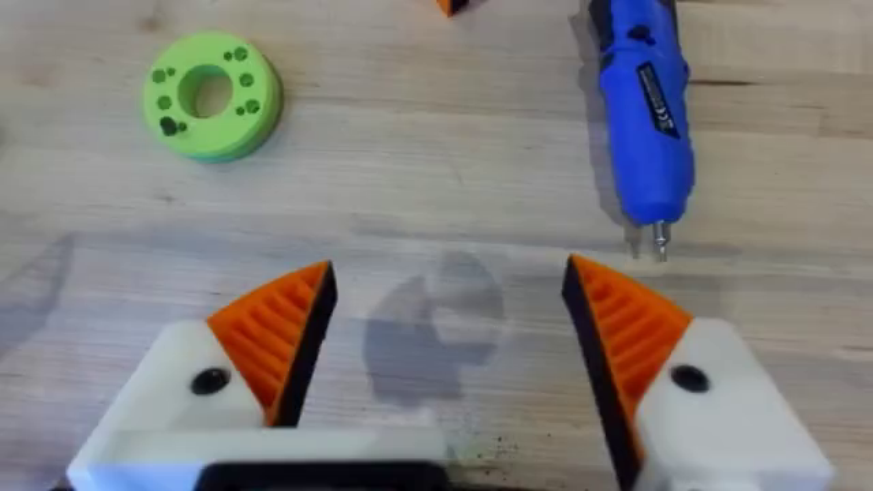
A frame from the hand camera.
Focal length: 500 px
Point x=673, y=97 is 4.2 centimeters above the table.
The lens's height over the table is 33.9 centimeters.
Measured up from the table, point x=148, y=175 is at 0.0 centimeters.
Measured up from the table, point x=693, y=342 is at 23.0 centimeters.
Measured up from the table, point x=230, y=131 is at 2.0 centimeters.
